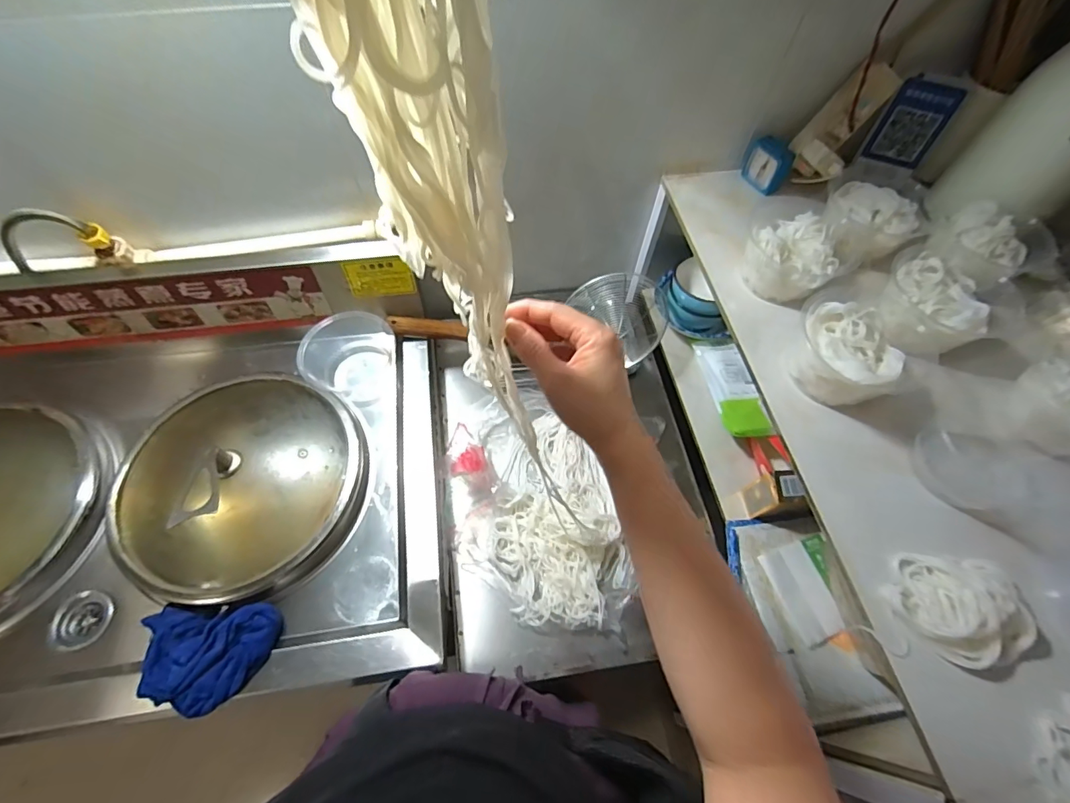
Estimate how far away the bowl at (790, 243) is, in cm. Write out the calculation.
Edge pixels: (790, 196), (790, 302)
Physical size ≈ 14.5 cm
Size in pixels = 302 − 196 = 106 px
Focal length ≈ 460 px
Distance from the camera = focal length × physical size / size in pixels = 460 × 14.5 / 106 = 62.9 cm
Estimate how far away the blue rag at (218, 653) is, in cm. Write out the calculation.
Edge pixels: (142, 623), (283, 623)
Physical size ≈ 17.1 cm
Size in pixels = 283 − 142 = 141 px
Distance from the camera = focal length × physical size / size in pixels = 460 × 17.1 / 141 = 55.8 cm
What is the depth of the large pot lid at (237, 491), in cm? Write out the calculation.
Edge pixels: (110, 494), (367, 493)
Physical size ≈ 35.0 cm
Size in pixels = √((367 − 110)² + (494 − 493)²) = 257 px
Distance from the camera = focal length × physical size / size in pixels = 460 × 35.0 / 257 = 62.6 cm
